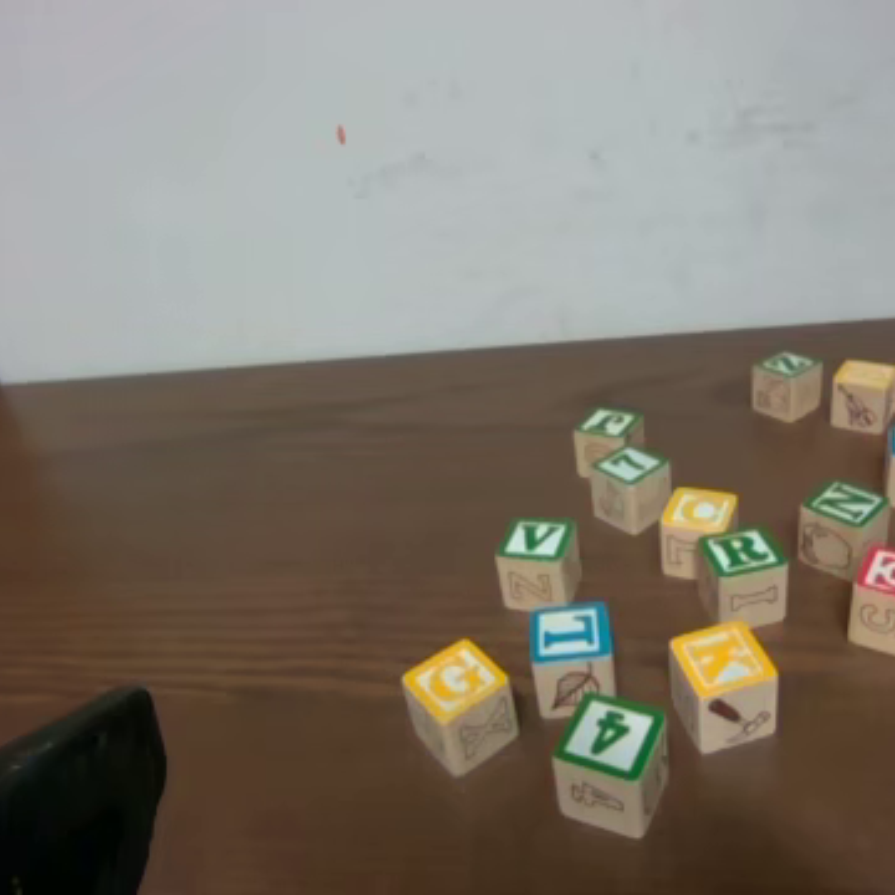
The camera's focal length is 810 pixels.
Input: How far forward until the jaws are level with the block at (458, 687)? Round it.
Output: roughly 6 in
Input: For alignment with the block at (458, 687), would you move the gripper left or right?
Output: left
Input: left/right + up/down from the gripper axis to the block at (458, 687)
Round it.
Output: 1 in to the left; 5 in down
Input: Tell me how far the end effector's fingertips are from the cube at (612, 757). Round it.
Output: roughly 7 in
